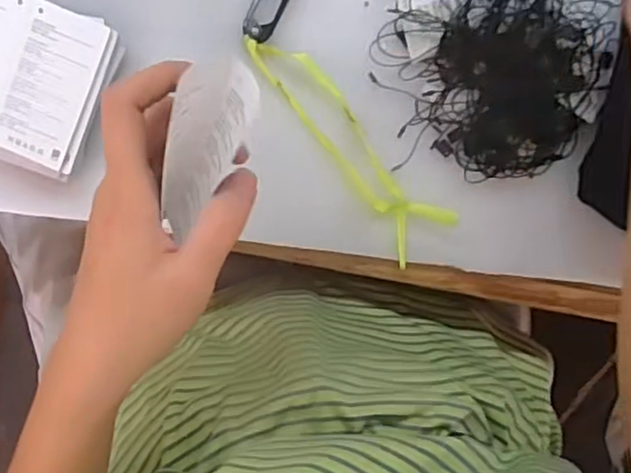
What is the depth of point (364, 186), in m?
0.402
